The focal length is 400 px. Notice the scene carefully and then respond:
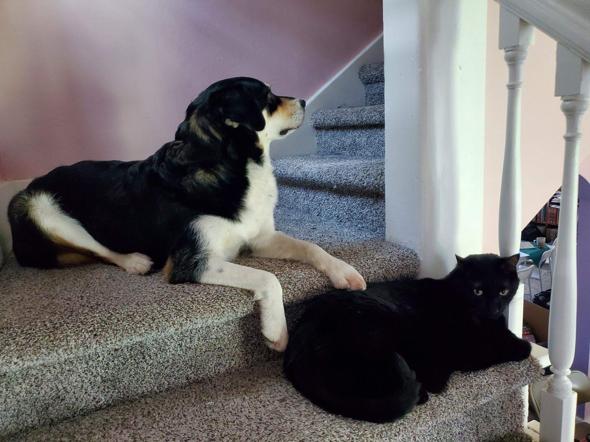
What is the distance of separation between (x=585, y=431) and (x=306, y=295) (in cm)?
227

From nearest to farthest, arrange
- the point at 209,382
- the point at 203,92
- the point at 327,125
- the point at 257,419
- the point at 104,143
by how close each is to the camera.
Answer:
the point at 257,419
the point at 209,382
the point at 203,92
the point at 104,143
the point at 327,125

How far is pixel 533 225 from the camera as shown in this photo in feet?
17.5

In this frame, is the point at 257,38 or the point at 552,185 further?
the point at 257,38

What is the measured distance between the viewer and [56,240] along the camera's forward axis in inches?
44.4

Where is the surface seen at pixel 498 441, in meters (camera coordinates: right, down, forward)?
(0.53, 0.57, 1.05)

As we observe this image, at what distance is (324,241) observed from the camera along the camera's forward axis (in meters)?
1.26

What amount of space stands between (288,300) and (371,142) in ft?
3.40

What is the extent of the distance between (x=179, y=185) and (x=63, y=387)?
513 mm

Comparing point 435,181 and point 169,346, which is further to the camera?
point 435,181

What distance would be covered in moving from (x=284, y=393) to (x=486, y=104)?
0.92 meters

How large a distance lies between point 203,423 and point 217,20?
164cm

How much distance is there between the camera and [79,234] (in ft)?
3.79

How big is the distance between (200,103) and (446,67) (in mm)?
637

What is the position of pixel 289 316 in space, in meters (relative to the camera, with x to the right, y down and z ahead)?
(-0.01, 0.24, 1.00)

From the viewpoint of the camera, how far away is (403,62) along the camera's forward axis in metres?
1.06

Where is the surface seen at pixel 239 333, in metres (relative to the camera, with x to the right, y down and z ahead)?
(-0.13, 0.26, 0.94)

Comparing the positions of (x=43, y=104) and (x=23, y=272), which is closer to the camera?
(x=23, y=272)

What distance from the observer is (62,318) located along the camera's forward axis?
0.78 m

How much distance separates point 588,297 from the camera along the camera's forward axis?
2.72m

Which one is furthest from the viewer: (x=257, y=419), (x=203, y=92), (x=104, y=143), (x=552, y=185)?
(x=104, y=143)

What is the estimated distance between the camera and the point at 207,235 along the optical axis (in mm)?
996

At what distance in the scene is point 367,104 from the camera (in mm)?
2168
